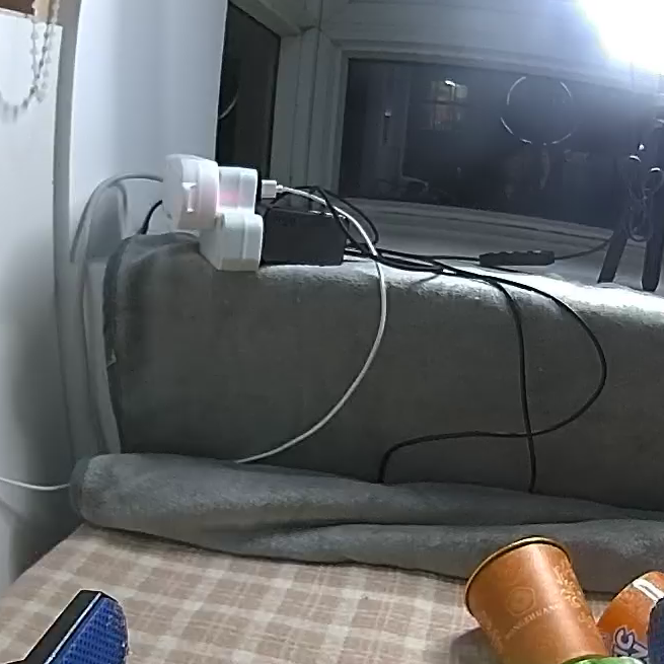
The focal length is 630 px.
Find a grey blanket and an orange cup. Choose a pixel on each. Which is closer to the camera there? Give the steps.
Grey blanket: at (200, 502), depth ≈ 42.6 cm
Orange cup: at (527, 598), depth ≈ 32.9 cm
Depths: 32.9 < 42.6
Closer: orange cup
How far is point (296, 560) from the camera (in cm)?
43.4
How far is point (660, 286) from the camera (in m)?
0.496
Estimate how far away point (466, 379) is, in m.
0.430
